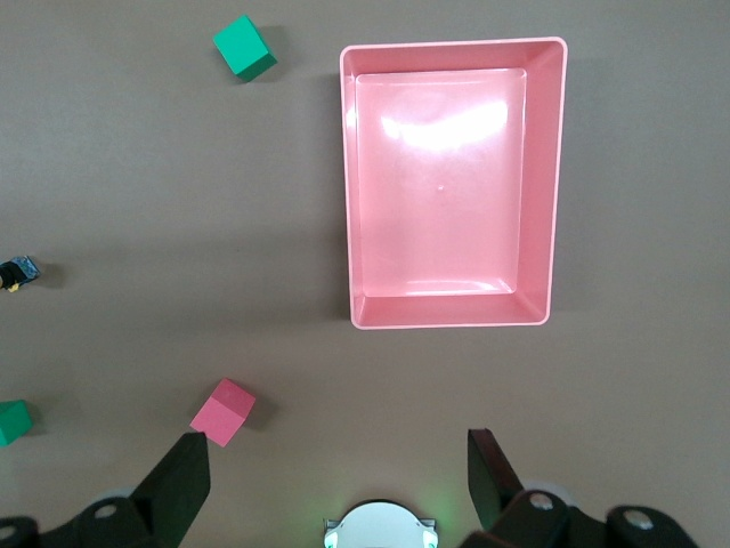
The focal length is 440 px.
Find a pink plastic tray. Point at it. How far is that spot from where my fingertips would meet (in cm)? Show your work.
Where the fingertips would meet: pixel (338, 436), depth ≈ 16.4 cm
Pink plastic tray: pixel (452, 125), depth ≈ 57.0 cm
Forward = object depth − fingertip depth = 57.0 − 16.4 = 40.6 cm
Right of the fingertips ≈ 12.0 cm
Down from the fingertips ≈ -25.5 cm
Straight-line distance = √(forward² + right² + down²) = √(40.6² + 12.0² + (-25.5)²) = 49.4 cm
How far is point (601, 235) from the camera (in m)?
0.602
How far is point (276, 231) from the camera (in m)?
0.616
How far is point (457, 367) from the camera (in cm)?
65.9
